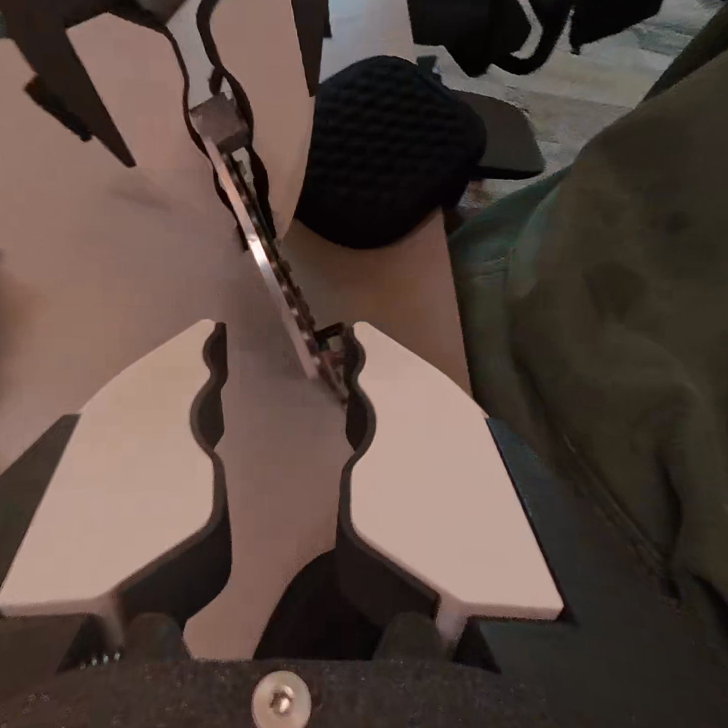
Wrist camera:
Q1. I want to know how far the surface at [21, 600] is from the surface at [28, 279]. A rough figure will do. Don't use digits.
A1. twenty-six centimetres

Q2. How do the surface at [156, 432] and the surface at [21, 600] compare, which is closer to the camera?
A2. the surface at [21, 600]

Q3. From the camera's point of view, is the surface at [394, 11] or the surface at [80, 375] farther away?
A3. the surface at [394, 11]

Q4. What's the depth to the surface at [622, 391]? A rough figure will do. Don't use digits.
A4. twenty-six centimetres

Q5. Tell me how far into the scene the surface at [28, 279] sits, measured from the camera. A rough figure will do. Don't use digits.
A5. twenty-five centimetres

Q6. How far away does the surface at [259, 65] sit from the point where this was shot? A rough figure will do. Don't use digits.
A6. fifteen centimetres

